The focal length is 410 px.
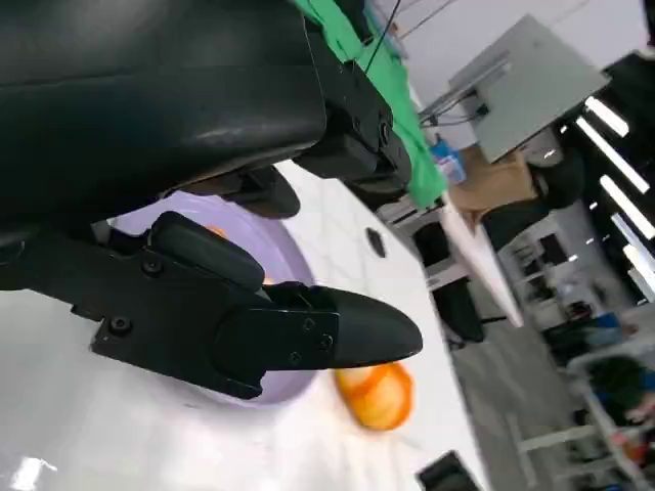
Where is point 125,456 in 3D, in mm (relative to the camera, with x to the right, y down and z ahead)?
(-105, 107, 203)

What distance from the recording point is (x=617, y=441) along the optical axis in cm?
302.6

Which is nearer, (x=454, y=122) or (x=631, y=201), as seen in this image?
(x=454, y=122)

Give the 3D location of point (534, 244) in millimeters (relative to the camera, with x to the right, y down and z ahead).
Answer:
(2510, -26, 4993)

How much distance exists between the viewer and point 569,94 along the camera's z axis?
109.4 cm

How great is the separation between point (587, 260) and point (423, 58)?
4046mm

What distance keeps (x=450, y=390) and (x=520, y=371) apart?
3.846 metres

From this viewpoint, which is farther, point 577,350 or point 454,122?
point 577,350

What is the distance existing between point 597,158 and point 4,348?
5434 millimetres

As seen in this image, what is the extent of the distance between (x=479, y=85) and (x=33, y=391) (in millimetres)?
1459

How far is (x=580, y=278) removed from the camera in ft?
16.246

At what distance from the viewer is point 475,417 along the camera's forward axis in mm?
2496

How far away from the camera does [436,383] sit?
60.3cm

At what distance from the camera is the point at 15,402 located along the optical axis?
177 mm

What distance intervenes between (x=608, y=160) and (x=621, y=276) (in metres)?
1.433

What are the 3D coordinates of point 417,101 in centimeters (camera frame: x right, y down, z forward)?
(36.1, -62.7, 172.7)

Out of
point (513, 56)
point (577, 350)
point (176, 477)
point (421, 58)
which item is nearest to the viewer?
point (176, 477)

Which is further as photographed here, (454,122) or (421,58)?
(421,58)

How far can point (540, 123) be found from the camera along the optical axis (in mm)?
1122

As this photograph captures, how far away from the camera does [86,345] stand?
0.702 feet

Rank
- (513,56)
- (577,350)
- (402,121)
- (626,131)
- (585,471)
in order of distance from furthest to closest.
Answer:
(577,350) → (626,131) → (585,471) → (513,56) → (402,121)

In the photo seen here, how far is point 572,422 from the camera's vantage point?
4.672 m

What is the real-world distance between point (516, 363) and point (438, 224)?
2.801 m
